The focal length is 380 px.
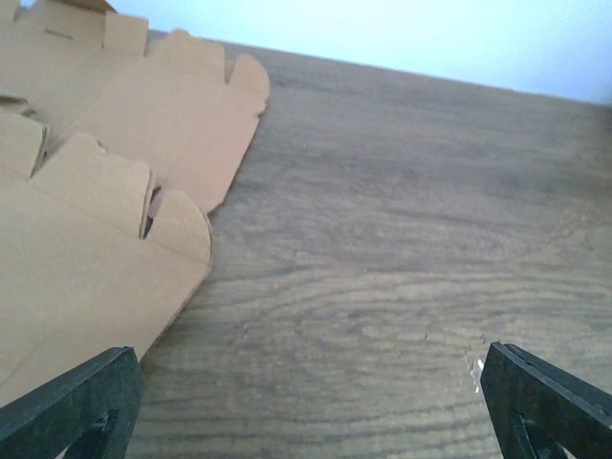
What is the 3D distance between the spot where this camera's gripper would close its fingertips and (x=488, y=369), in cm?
4.4

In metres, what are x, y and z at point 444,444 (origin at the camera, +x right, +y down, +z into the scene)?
(0.078, 0.123, 0.216)

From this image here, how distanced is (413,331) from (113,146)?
27.9 centimetres

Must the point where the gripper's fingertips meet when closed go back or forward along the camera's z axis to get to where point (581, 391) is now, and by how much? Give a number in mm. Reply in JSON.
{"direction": "back", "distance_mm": 29}

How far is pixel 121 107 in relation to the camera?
13.55 inches

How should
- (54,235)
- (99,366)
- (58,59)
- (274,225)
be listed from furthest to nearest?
1. (58,59)
2. (274,225)
3. (54,235)
4. (99,366)

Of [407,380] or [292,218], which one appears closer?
[407,380]

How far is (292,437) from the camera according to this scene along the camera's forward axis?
0.20 m

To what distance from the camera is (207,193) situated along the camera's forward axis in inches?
11.78

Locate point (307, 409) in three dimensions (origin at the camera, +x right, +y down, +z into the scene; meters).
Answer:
(-0.001, 0.101, 0.213)

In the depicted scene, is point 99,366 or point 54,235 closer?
point 99,366

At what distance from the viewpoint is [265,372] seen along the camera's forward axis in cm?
22.2

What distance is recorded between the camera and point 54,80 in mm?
350

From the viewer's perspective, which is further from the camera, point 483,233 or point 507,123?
point 507,123

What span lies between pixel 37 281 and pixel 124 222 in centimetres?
5.9

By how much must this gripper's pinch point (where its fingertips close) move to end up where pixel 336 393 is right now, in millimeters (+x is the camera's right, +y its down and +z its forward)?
(15, 61, 127)

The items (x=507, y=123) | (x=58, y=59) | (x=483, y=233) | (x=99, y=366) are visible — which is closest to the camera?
(x=99, y=366)

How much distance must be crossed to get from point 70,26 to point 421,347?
47.8cm

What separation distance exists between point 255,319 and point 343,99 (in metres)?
0.31

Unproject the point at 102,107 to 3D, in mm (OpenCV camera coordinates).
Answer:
(-189, -114, 338)

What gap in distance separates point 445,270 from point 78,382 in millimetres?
281

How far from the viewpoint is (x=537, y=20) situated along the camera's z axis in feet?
1.78

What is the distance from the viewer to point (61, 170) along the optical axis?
250mm

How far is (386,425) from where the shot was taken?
0.22 metres

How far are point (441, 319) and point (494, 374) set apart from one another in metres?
0.19

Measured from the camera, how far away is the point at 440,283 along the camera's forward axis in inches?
11.63

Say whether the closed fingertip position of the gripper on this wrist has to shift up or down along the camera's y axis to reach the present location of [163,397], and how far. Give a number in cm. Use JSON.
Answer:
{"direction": "down", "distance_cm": 5.5}
